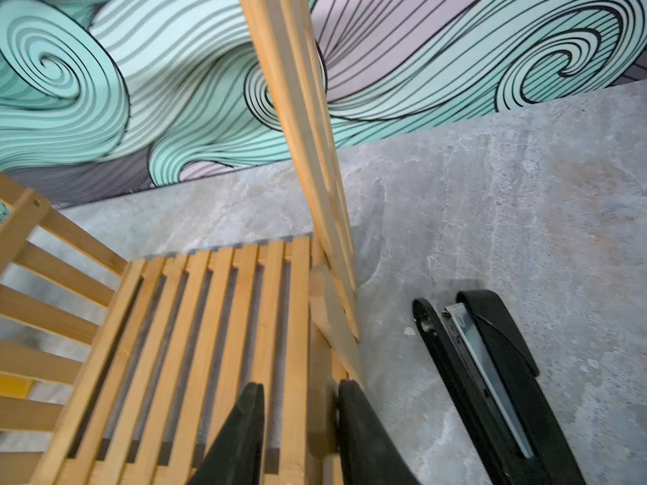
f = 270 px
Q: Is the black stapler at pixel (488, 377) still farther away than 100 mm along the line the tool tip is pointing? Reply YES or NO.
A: NO
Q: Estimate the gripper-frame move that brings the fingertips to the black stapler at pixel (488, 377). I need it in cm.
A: right by 13.1 cm, then down by 7.5 cm, then forward by 6.6 cm
